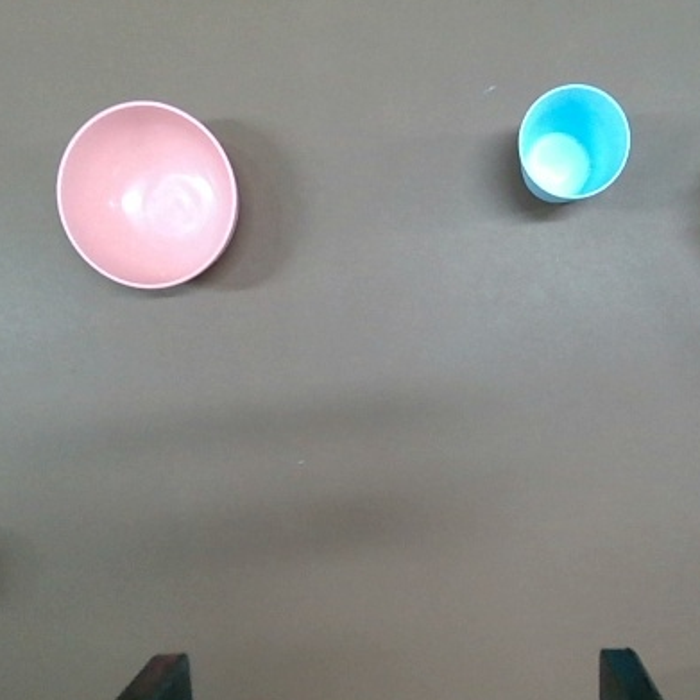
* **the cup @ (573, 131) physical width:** 8.3 cm
